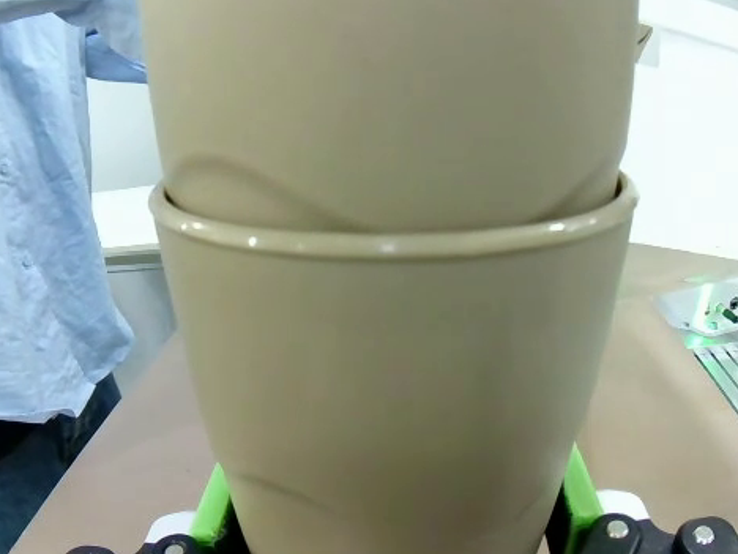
The distance from the camera to point (470,371) is 7 centimetres.
How much farther point (103,232) is than point (182,98) from the camera: 118 centimetres.
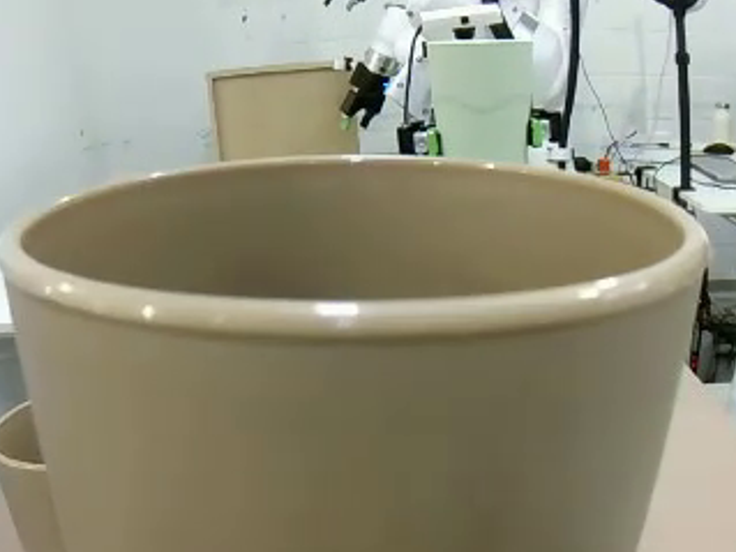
The distance from the camera to point (3,84) is 258 centimetres.
How much farther point (700,403) is than point (464,493) from the camera: 63 centimetres.
